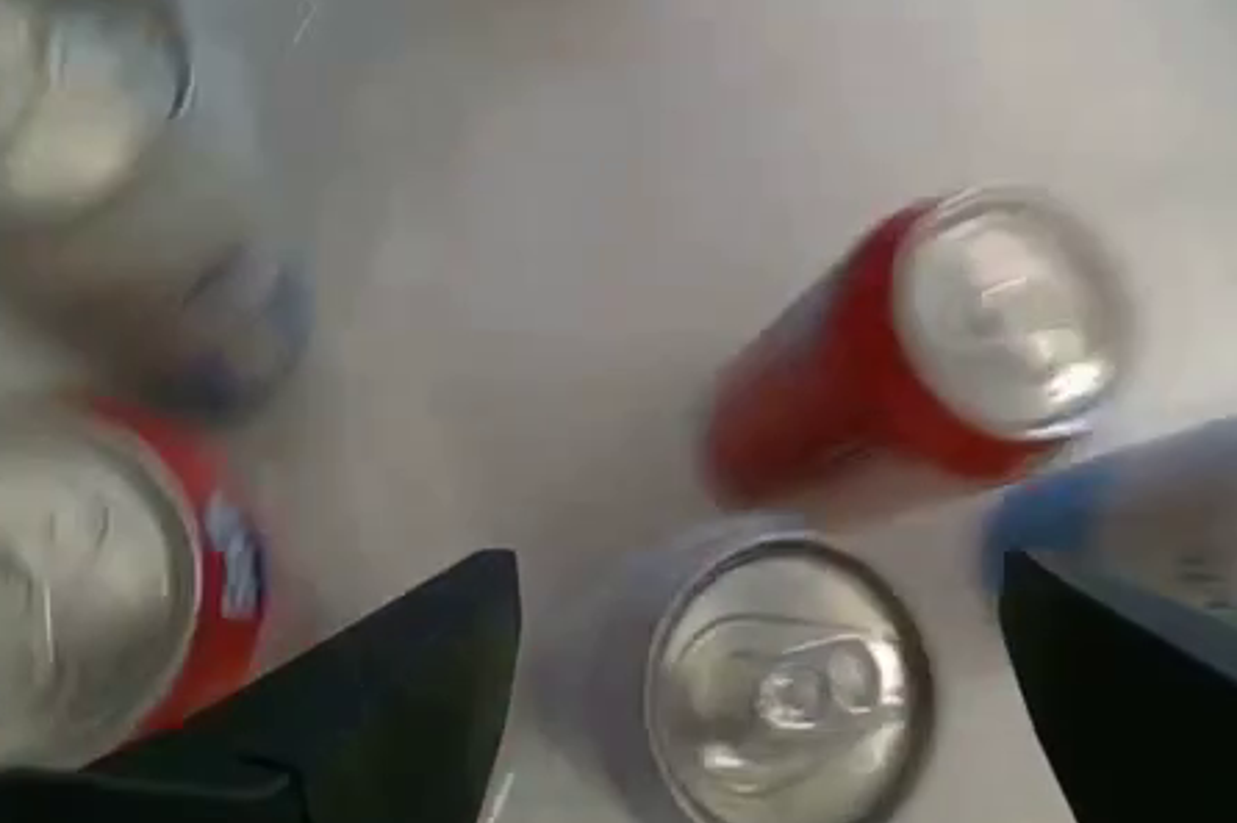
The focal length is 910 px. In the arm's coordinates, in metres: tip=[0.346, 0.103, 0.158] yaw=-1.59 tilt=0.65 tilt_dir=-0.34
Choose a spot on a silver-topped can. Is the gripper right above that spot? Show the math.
Silver-topped can: pixel (789, 694)
Going straight down, the gripper lands at: (681, 604)
Error right in the picture ≈ 0.020 m
Error up in the picture ≈ -0.015 m
Picture right, in the arm's axes = (cos(yaw), sin(yaw)) = (cos(-1.59), sin(-1.59)) = (-0.019, -1.000)
Picture up, in the arm's axes = (-sin(yaw), cos(yaw)) = (1.000, -0.019)
Move = error right × picture right + error up × picture up = 0.020 × (-0.019, -1.000) + (-0.015) × (1.000, -0.019) = (-0.015, -0.020) m
Target = tip + move = (0.346, 0.103) + (-0.015, -0.020) = (0.331, 0.083) m
Length of the move = √((-0.015)² + (-0.020)²) = 0.025 m
Lined up (within 0.02 m)? 0.025 ≥ 0.02, so no
